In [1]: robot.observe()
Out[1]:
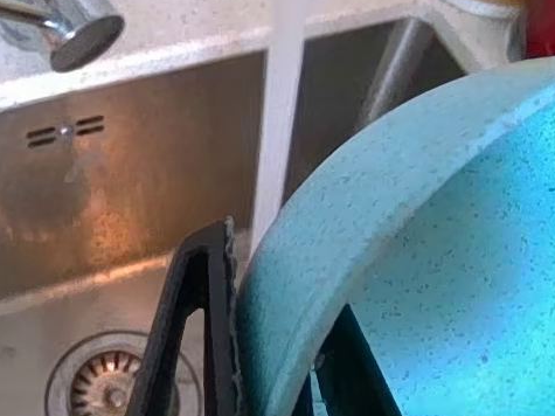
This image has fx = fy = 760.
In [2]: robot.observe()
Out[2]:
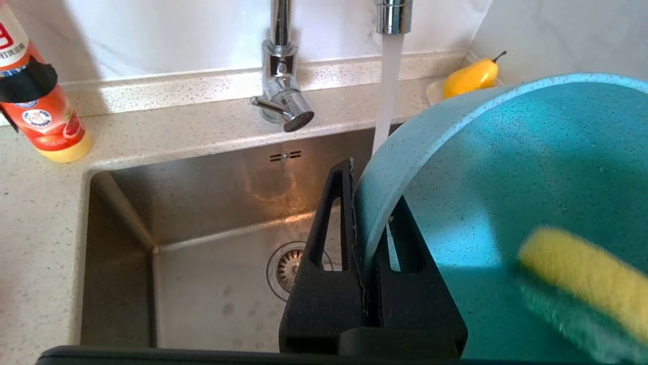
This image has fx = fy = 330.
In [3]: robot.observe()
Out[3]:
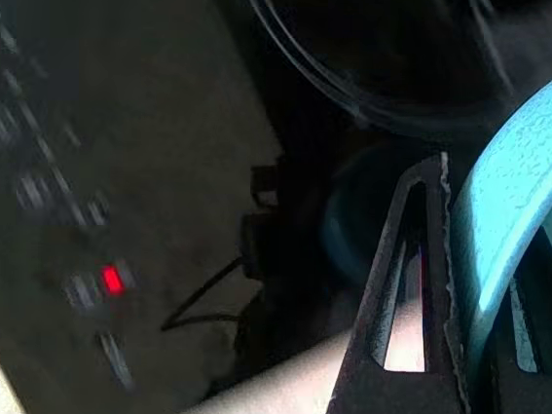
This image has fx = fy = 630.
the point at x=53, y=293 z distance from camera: 28.0 cm
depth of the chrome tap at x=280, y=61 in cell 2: 42.6 cm
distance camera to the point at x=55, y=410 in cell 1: 52.7 cm
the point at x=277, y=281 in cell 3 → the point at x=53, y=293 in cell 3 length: 9.2 cm
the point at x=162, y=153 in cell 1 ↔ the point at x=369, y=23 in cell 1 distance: 16.1 cm
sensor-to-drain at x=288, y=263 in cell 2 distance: 57.7 cm
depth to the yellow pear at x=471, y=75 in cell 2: 51.4 cm
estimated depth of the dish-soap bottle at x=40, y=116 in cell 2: 34.1 cm
